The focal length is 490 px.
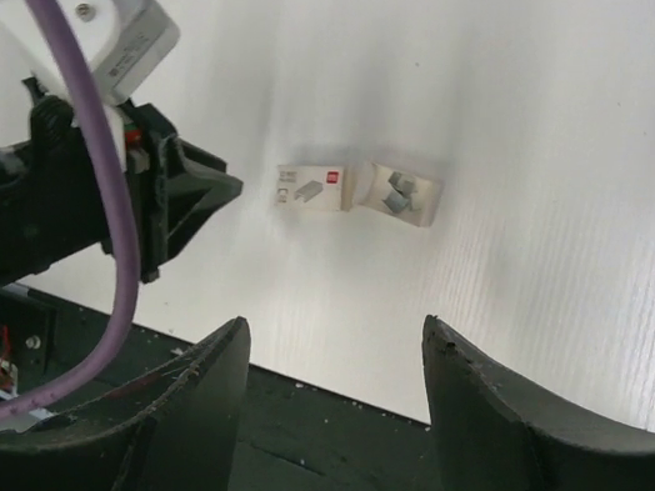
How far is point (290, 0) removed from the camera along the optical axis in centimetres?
36.7

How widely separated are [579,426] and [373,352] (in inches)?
10.95

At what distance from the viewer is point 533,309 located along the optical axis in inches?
11.60

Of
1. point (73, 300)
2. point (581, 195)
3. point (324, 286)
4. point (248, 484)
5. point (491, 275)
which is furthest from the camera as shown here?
point (73, 300)

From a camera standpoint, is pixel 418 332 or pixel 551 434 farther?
pixel 418 332

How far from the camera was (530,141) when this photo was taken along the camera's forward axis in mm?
293

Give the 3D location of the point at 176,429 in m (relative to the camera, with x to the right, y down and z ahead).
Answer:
(-0.025, 0.031, 0.082)

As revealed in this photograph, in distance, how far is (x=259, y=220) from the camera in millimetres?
384

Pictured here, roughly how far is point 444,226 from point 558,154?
0.080 metres

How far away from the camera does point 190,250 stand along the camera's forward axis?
1.366ft

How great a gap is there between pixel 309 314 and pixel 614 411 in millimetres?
208

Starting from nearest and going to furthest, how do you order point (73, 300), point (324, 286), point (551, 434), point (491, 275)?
point (551, 434) → point (491, 275) → point (324, 286) → point (73, 300)

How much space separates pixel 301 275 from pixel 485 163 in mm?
153

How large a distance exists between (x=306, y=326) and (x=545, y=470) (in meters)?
0.313

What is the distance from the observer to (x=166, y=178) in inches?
9.62

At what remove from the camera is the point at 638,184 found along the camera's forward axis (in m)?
0.268

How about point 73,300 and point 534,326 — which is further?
point 73,300

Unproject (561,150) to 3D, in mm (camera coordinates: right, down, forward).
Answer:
(139, -56, 286)

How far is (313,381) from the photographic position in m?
0.365

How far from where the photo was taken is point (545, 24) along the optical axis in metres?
0.288

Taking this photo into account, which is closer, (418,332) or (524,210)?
(524,210)

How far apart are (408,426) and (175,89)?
0.326 meters

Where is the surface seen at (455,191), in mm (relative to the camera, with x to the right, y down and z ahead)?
(83, -35, 315)
